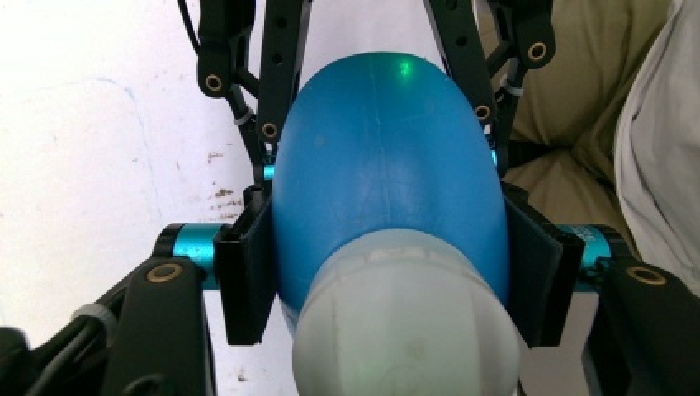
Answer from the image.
[request] Is the distance from the camera to the spot at pixel (410, 159) greater than the distance to the spot at pixel (65, 319)?
[reply] No
[request] I need to know: is the spot at pixel (180, 132) over 44 cm from the camera?
[reply] No
[request] Determine whether the spot at pixel (66, 352) or the spot at pixel (515, 241) is closer to the camera.
[reply] spot at pixel (66, 352)
[request] Which lies at the greater depth: the spot at pixel (45, 61) or the spot at pixel (373, 93)?
[reply] spot at pixel (45, 61)
[request] How much is the distance from the spot at pixel (45, 61) to the spot at pixel (515, 241), in centimetres?
[reply] 39.7
[request] Work out how far the spot at pixel (66, 352) is from the spot at pixel (65, 319). Report lengths in centimetres.
[reply] 36.8
[request] what is distance between the spot at pixel (180, 132) and the spot at pixel (373, 93)
Report lengths in centimetres.
[reply] 28.7
